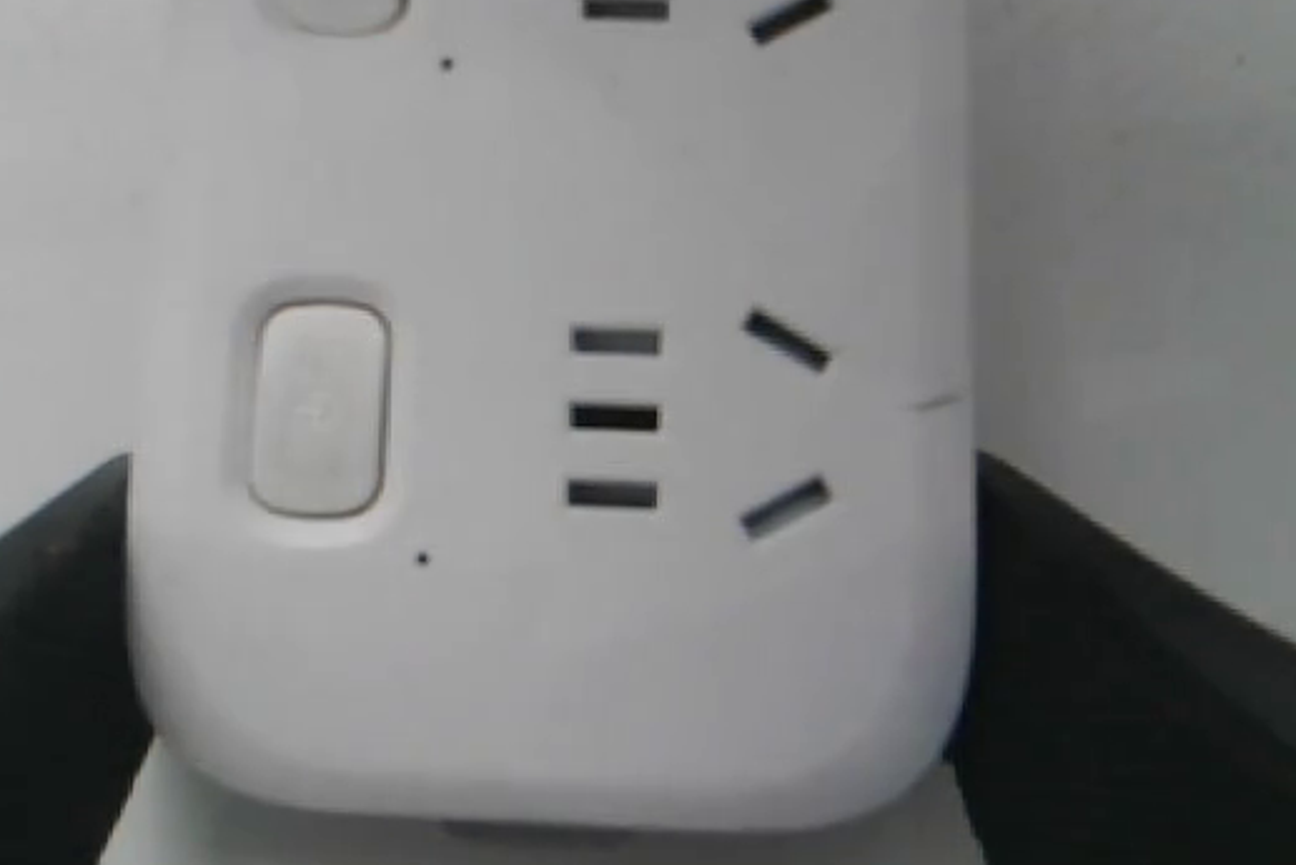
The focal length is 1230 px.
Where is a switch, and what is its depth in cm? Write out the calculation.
Location: (324, 352)
Opposite edges: (314, 514), (325, 304)
Apparent span = sqrt((325 - 314)^2 + (514 - 304)^2) = 210 px
Real span: about 1.7 cm
Distance = focal length * real span / apparent span = 1230 * 1.7 / 210 = 10.0 cm
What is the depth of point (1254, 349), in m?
0.130
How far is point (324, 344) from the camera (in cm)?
9.9
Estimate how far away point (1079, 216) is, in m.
0.132
